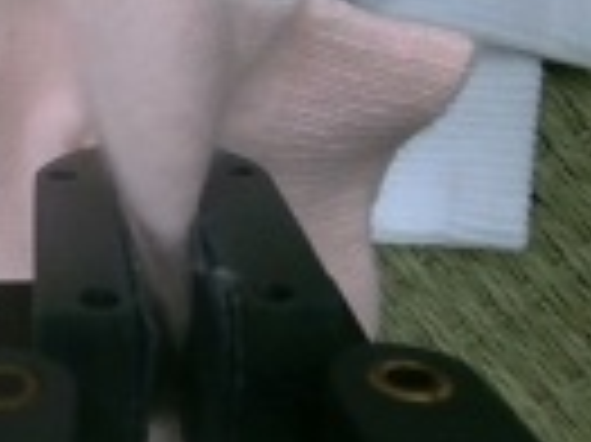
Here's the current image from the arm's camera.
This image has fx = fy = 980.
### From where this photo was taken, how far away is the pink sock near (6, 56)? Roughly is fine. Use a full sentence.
The scene depth at the pink sock near (6, 56) is 0.11 m.

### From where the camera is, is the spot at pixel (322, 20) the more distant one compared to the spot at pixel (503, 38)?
no

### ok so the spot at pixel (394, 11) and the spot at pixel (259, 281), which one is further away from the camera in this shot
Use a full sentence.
Ranking the spot at pixel (394, 11) and the spot at pixel (259, 281) by depth, the farther comes out as the spot at pixel (394, 11).

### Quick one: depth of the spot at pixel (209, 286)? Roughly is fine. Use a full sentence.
The spot at pixel (209, 286) lies at roughly 0.09 m from the camera.

